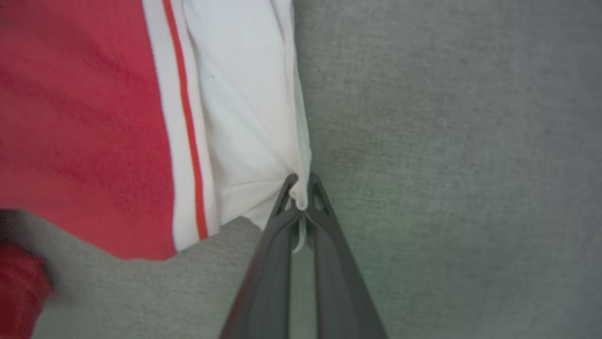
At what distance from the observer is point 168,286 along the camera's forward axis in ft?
0.353

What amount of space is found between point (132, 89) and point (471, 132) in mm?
147

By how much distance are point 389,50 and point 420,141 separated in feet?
0.133

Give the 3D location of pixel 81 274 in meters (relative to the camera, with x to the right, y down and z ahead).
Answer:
(-0.109, 0.054, 0.109)

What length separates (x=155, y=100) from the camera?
3.75 inches

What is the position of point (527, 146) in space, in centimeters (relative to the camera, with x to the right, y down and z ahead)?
(10.2, -0.9, 9.8)

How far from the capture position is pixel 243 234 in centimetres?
10.2

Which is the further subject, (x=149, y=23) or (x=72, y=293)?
(x=72, y=293)

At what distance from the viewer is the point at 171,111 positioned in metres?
0.096

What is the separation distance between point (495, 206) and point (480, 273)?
3.2 centimetres

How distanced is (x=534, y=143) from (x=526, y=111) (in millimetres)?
15

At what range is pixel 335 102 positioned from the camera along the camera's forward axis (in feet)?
0.316

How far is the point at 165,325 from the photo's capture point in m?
0.113

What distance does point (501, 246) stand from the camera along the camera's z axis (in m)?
0.102

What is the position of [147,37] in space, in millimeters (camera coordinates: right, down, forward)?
(-62, -53, 92)

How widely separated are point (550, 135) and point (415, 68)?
0.070 metres

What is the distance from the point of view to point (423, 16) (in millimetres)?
94

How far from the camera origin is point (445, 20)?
0.094 m

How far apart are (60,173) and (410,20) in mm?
169
